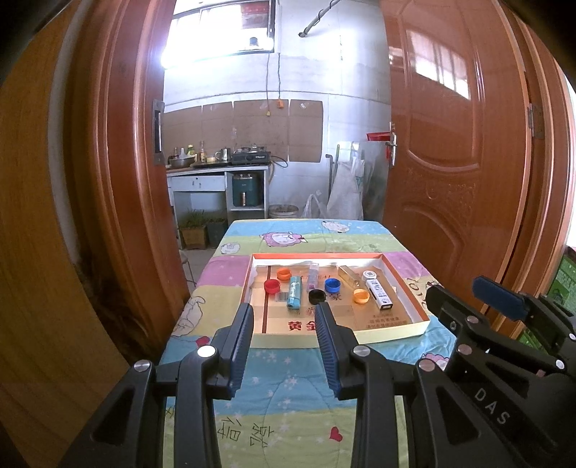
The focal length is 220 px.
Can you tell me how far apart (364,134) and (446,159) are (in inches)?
64.61

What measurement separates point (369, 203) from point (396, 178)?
2.333ft

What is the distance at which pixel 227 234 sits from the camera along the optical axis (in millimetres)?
663

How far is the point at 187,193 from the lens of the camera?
1929 millimetres

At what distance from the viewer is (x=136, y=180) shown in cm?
22.7

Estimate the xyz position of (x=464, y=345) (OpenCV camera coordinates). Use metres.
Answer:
(0.077, 0.040, 0.066)

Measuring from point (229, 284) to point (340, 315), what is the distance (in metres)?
0.221

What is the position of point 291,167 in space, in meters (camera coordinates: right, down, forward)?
(0.049, -0.836, 2.096)

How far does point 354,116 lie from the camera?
6.225 feet

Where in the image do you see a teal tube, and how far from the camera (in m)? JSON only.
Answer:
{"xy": [294, 297], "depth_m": 0.370}

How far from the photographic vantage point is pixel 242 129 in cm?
194.8

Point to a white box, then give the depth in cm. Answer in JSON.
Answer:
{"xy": [379, 295], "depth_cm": 37.5}

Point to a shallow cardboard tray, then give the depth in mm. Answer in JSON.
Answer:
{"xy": [414, 329], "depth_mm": 288}

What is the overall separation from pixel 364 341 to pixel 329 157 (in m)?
2.109

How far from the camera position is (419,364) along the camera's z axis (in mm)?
64

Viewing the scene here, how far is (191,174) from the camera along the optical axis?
1.648 metres

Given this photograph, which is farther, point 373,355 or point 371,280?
point 371,280

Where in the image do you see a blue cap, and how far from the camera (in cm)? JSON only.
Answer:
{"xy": [332, 284], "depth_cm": 41.7}

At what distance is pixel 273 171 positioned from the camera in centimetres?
208.4

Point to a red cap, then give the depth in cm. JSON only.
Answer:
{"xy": [272, 286], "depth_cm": 40.9}

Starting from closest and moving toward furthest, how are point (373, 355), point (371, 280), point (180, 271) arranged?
point (373, 355) → point (180, 271) → point (371, 280)

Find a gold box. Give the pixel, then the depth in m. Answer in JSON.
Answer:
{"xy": [348, 275], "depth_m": 0.428}
